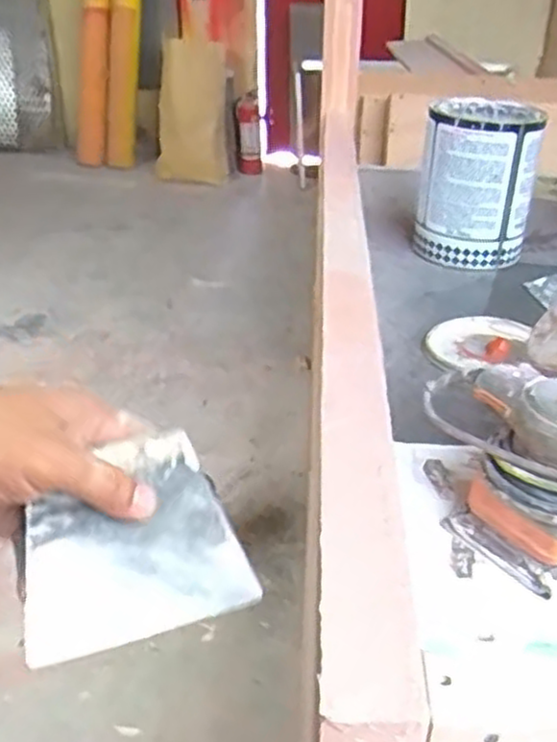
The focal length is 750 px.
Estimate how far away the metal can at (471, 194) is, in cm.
107.9
